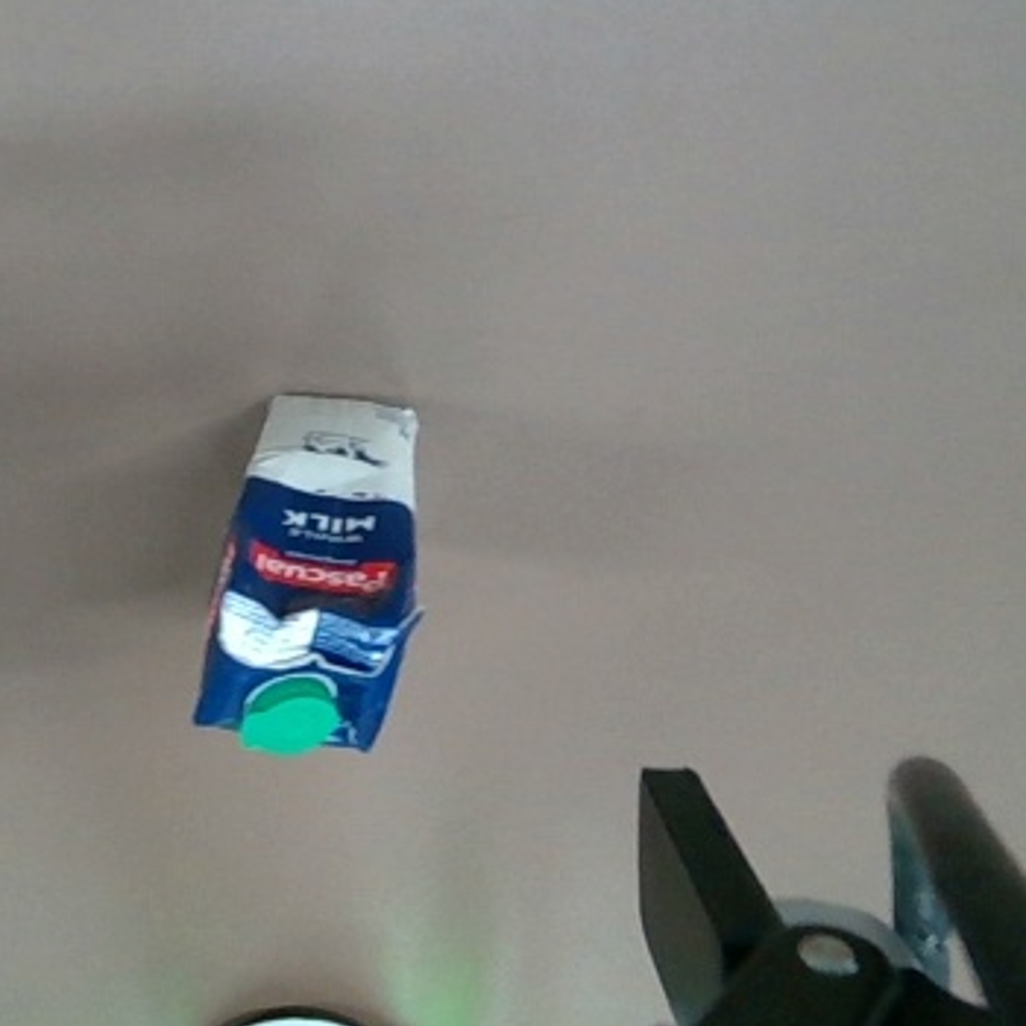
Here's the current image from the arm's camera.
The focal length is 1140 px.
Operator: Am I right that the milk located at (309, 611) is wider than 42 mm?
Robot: Yes.
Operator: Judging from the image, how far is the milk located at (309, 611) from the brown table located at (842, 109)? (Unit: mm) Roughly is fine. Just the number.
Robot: 353
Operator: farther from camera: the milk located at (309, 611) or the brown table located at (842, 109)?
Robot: brown table
